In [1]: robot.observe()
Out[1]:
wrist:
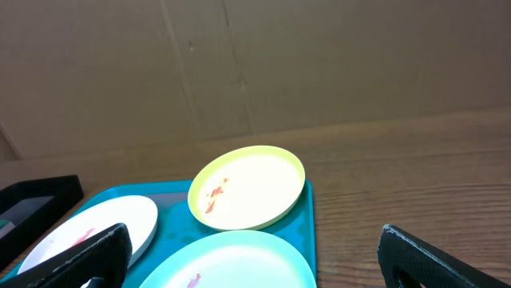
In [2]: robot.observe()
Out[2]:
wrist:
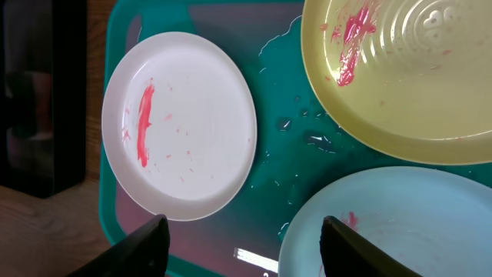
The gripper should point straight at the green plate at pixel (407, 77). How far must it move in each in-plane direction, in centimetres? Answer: 12.0 cm to the right and 3.6 cm up to line up with the green plate at pixel (407, 77).
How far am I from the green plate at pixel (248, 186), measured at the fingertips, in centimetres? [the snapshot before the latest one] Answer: roughly 33.3 cm
